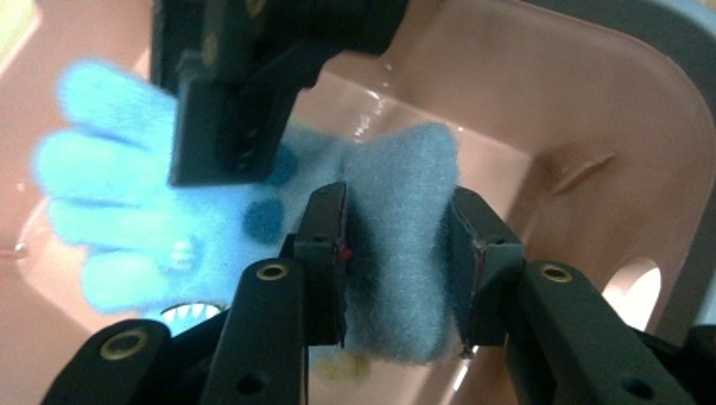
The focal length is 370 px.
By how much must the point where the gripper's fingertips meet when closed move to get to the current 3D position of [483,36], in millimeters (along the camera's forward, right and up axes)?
(8, 32, 63)

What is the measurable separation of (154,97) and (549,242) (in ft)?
0.504

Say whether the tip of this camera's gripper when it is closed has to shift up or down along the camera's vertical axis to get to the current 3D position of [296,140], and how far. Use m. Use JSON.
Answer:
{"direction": "up", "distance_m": 0.028}

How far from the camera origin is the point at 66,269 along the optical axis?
7.56 inches

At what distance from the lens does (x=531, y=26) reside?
10.9cm

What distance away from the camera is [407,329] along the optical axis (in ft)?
0.258

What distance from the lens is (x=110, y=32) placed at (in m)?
0.201

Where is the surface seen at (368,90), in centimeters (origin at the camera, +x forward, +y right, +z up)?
(18.7, 0.6, 5.8)

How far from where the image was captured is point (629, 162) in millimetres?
116

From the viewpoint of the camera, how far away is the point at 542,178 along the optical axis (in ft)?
0.531

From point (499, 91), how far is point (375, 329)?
105 millimetres

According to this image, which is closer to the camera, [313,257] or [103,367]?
[103,367]

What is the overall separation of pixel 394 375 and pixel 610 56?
0.442 ft

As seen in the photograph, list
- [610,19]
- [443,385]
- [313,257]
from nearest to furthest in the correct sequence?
[313,257] → [610,19] → [443,385]

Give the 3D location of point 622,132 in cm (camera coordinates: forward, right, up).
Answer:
(11.5, 8.3, 2.2)

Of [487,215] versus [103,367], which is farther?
[487,215]

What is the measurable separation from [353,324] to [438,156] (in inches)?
1.80

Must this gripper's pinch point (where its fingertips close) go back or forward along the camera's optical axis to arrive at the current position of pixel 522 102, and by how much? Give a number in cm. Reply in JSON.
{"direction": "forward", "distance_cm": 2.6}

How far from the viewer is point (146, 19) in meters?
0.216

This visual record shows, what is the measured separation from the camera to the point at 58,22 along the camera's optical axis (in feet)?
0.587

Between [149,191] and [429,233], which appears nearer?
[429,233]

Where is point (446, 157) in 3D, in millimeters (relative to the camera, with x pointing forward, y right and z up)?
(91, 22, 11)

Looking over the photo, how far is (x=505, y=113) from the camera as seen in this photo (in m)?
0.150

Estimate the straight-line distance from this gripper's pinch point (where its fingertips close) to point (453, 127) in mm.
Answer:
84

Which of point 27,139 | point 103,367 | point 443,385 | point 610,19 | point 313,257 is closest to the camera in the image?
point 103,367

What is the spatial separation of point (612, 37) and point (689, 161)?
3.7cm

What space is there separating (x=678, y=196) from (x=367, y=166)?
0.260 feet
